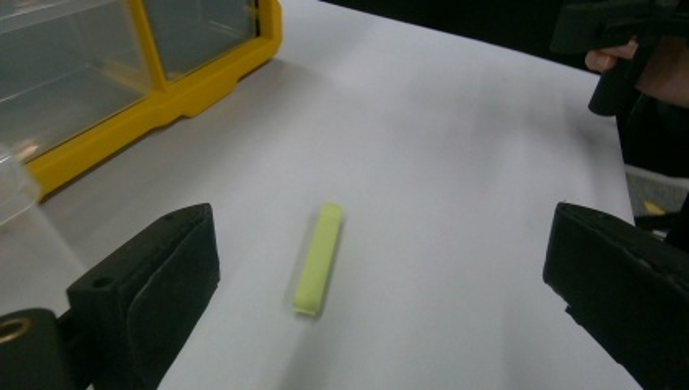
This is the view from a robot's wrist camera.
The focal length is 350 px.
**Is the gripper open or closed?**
The gripper is open.

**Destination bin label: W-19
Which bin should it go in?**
It should go in bin W-19.

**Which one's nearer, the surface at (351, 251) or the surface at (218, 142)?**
surface at (351, 251)

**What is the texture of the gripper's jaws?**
Dark, matte and slightly rough

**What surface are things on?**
A plain white tabletop

